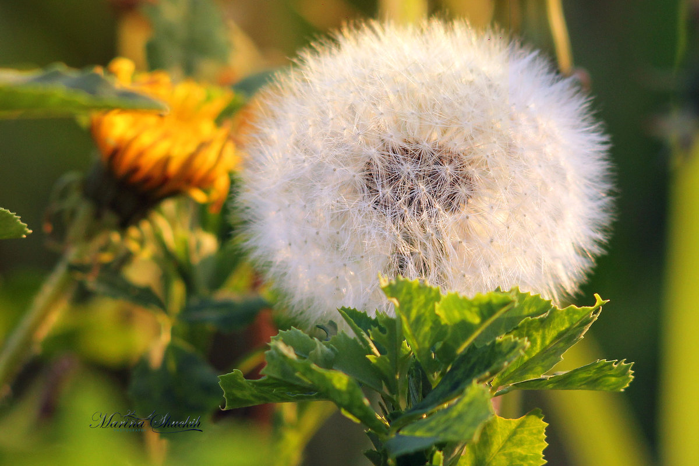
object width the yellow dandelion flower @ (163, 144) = 26 millimetres
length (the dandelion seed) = 48 millimetres
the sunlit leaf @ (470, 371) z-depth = 81 millimetres
